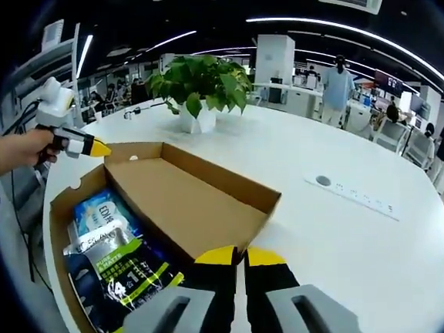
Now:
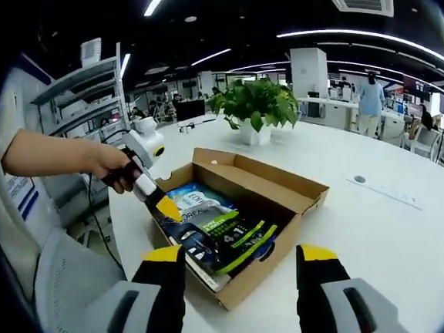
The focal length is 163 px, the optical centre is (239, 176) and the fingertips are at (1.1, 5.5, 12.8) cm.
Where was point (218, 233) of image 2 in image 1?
[110, 277]
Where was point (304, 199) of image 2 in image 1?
[247, 210]
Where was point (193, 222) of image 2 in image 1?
[89, 255]
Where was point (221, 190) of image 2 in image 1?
[129, 204]
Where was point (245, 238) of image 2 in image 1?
[139, 291]
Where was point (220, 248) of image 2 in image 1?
[107, 304]
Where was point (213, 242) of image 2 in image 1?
[102, 292]
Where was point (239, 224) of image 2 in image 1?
[137, 264]
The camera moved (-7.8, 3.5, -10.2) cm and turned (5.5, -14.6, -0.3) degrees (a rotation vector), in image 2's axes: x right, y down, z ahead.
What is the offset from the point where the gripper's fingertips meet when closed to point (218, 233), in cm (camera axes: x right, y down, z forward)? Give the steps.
Same point in image 1: (110, 277)
Lens distortion: too large to triangulate
Estimated depth ~ 22.9 cm
Right of the camera ~ -3.1 cm
Down from the camera ~ 8.4 cm
Offset = (right, down, depth) - fingertips = (-3.1, 8.4, 22.9) - (1.1, 5.5, 12.8) = (-4.2, 2.9, 10.1) cm
Between the fingers? no
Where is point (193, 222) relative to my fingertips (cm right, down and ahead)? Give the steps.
Same point in image 1: (89, 255)
Lens distortion: too large to triangulate
Estimated depth ~ 25.4 cm
Right of the camera ~ -7.7 cm
Down from the camera ~ 7.6 cm
Offset = (right, down, depth) - fingertips = (-7.7, 7.6, 25.4) - (1.1, 5.5, 12.8) = (-8.8, 2.1, 12.6) cm
Between the fingers? no
